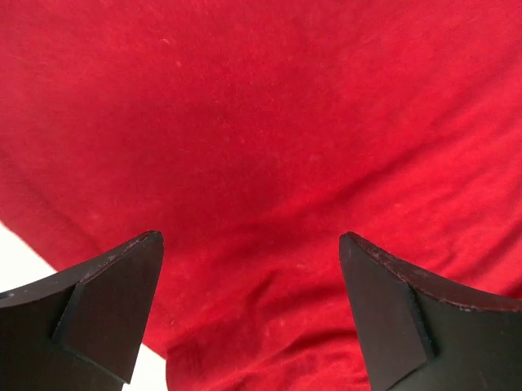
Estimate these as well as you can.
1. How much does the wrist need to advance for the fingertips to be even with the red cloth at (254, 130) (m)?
0.058 m
